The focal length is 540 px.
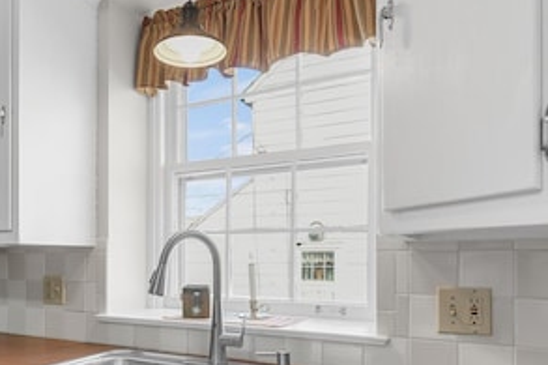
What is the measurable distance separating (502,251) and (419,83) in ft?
1.74

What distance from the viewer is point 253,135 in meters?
2.05

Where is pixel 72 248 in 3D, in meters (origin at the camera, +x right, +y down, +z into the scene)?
(-0.77, 0.25, 1.93)

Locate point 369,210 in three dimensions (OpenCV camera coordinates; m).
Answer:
(0.29, 0.10, 1.80)

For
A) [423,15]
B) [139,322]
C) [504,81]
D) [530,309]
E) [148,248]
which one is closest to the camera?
[504,81]

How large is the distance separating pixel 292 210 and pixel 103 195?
0.69 metres

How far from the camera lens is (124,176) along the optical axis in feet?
6.61

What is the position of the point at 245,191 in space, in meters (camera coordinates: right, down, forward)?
(-0.11, 0.04, 2.03)

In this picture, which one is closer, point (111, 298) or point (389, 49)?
point (389, 49)

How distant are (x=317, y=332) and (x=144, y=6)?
1.40m

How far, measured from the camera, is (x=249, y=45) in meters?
1.88

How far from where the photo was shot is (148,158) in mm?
2154

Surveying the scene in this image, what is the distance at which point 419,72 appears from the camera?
3.78 feet

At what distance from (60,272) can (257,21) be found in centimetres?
116

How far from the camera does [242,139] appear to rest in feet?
6.76

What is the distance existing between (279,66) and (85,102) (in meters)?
0.72

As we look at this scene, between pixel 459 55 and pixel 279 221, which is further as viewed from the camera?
pixel 279 221

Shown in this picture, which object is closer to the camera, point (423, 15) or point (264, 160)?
point (423, 15)

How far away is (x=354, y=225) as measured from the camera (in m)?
1.82

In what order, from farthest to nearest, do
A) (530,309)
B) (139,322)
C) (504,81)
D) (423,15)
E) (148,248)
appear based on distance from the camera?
(148,248) > (139,322) > (530,309) > (423,15) > (504,81)

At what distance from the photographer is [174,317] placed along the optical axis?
1.86 meters

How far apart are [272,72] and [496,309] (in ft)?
3.64

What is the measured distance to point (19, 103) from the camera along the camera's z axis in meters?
1.66
